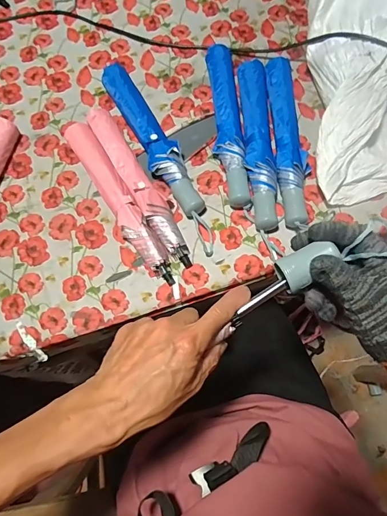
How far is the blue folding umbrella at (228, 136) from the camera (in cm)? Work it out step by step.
Edge pixels: (214, 44), (237, 209)
Physical size ≈ 30.4 cm
Size in the image = √((237 - 214)² + (209 - 44)²) = 167 px
Focal length ≈ 370 px
Distance from the camera = focal length × physical size / size in the image = 370 × 30.4 / 167 = 67.4 cm
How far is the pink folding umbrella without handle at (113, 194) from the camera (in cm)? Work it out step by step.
Edge pixels: (72, 124), (170, 286)
Physical size ≈ 31.9 cm
Size in the image = √((170 - 72)² + (286 - 124)²) = 189 px
Distance from the camera = focal length × physical size / size in the image = 370 × 31.9 / 189 = 62.4 cm
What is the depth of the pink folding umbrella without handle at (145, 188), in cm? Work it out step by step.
Edge pixels: (95, 108), (190, 267)
Physical size ≈ 31.5 cm
Size in the image = √((190 - 95)² + (267 - 108)²) = 185 px
Distance from the camera = focal length × physical size / size in the image = 370 × 31.5 / 185 = 63.0 cm
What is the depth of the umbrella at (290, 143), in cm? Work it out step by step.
Edge pixels: (280, 56), (300, 228)
Physical size ≈ 30.8 cm
Size in the image = √((300 - 280)² + (228 - 56)²) = 173 px
Distance from the camera = focal length × physical size / size in the image = 370 × 30.8 / 173 = 65.9 cm
